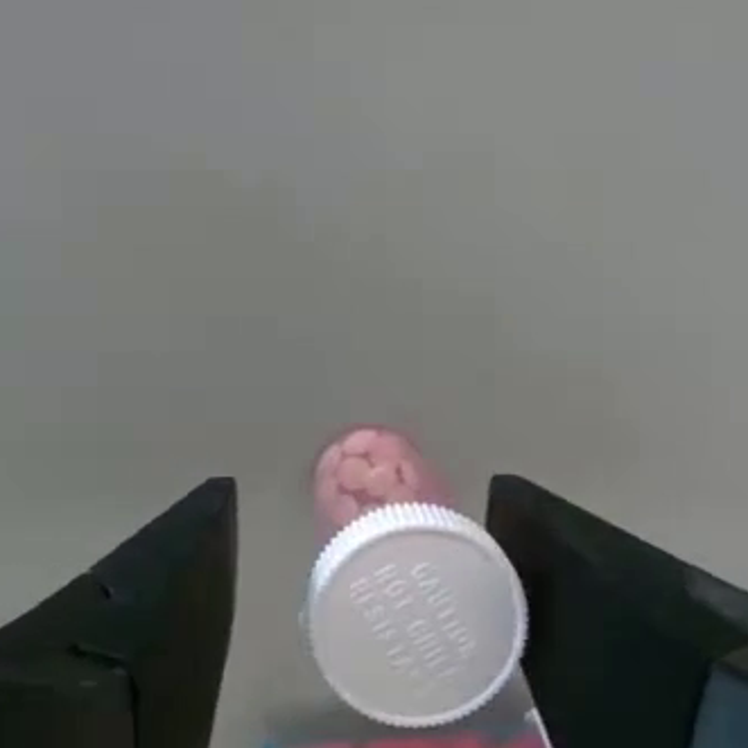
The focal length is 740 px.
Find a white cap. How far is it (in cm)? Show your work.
Location: (416, 597)
Edges: (352, 522), (476, 709)
Size in the image = √((476 - 352)² + (709 - 522)²) = 224 px
Real size ≈ 2.5 cm
Distance = focal length × real size / size in the image = 740 × 2.5 / 224 = 8.3 cm
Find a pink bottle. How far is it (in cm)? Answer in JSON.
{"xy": [371, 471], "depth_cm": 14.1}
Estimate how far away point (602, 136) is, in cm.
14.1
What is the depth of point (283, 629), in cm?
15.7
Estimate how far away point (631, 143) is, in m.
0.141
